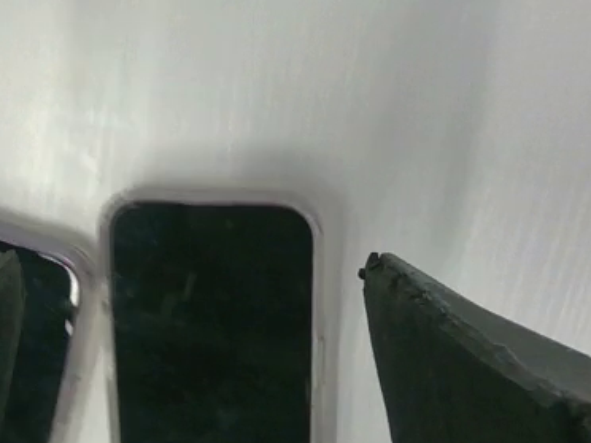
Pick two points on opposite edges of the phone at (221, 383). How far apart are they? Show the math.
Real size ≈ 7.1 cm
Edge pixels: (114, 387), (314, 380)
Apparent size = √((314 - 114)² + (387 - 380)²) = 200 px
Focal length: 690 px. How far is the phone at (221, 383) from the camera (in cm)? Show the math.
Depth = focal length × real size / apparent size = 690 × 7.1 / 200 = 24.5 cm
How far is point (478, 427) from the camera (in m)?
0.089
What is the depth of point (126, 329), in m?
0.241
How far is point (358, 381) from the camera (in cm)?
23.4
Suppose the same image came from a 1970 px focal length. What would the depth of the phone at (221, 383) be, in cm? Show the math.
Depth = focal length × real size / apparent size = 1970 × 7.1 / 200 = 69.9 cm
